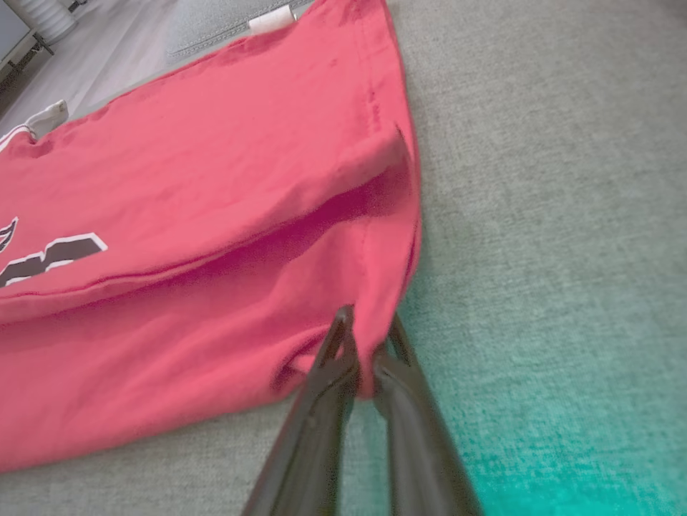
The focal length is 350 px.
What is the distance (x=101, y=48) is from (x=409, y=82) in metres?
2.540

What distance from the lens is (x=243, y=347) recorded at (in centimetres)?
10.7

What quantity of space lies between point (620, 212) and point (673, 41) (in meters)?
0.082

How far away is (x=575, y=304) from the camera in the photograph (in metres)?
0.086

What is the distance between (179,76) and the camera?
9.14 inches

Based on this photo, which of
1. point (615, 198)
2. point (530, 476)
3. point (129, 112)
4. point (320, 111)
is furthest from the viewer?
point (129, 112)

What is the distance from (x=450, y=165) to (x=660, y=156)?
0.200 feet

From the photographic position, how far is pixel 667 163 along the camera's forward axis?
0.318ft

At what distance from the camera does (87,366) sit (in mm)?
123

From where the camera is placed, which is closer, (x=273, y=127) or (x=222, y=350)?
(x=222, y=350)

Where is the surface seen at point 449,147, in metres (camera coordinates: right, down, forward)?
(0.038, -0.039, 0.126)

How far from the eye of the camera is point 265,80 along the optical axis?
0.621ft

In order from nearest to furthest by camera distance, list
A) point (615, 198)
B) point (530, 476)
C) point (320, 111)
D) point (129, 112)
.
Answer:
point (530, 476) < point (615, 198) < point (320, 111) < point (129, 112)

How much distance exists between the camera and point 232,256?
0.124 metres

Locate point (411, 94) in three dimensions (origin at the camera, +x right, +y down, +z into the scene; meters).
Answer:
(0.028, -0.067, 0.148)

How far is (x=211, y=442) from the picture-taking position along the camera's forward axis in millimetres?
100

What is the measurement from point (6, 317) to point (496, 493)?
7.22 inches

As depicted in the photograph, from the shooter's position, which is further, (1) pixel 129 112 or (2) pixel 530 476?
(1) pixel 129 112

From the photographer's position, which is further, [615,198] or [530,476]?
[615,198]

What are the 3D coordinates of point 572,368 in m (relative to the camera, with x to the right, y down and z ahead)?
(0.055, 0.026, 0.079)

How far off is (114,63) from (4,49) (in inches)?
38.78

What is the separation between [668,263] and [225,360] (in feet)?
0.408

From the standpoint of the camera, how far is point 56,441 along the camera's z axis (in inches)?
4.40
